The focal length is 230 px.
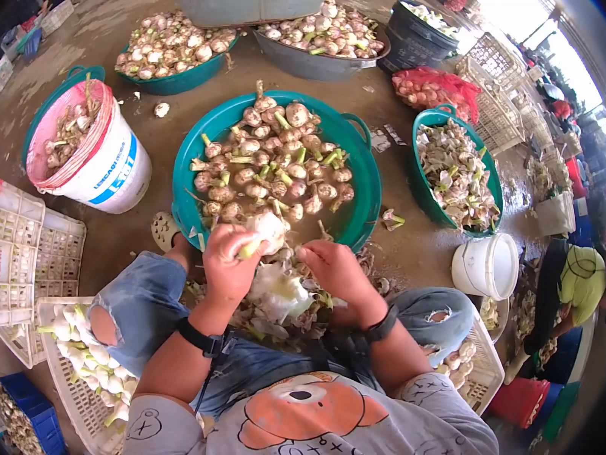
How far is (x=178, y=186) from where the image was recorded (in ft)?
1.713

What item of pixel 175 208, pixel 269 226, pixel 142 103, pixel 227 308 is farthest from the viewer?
pixel 142 103

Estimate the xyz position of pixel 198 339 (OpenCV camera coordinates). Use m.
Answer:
(-0.139, 0.152, 0.266)

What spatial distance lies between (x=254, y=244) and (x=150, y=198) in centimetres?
57.2

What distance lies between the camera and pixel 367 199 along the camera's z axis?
64.5 centimetres

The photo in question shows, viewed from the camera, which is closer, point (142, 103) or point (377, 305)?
point (377, 305)

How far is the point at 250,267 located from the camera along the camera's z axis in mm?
298

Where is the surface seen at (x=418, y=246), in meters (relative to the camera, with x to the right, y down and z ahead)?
(0.451, 0.071, 0.826)

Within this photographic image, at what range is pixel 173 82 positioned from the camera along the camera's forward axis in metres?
0.621

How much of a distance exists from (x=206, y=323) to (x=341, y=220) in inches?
18.65

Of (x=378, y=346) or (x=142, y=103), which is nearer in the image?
(x=378, y=346)

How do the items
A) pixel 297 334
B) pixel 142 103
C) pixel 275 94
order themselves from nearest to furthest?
pixel 297 334 → pixel 275 94 → pixel 142 103

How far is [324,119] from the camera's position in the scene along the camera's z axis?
67.7 cm

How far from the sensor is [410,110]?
3.314 ft

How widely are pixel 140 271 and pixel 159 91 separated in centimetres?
79.1

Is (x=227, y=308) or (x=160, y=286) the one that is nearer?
(x=227, y=308)

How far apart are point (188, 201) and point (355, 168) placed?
49.0cm

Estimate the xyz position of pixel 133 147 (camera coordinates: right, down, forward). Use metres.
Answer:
(-0.481, -0.233, 0.509)

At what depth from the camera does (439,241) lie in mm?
867

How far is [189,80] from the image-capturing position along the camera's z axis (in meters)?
0.670

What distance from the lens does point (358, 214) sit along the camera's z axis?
657 millimetres

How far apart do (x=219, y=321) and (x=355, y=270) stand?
0.200 meters

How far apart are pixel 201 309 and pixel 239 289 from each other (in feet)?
0.191
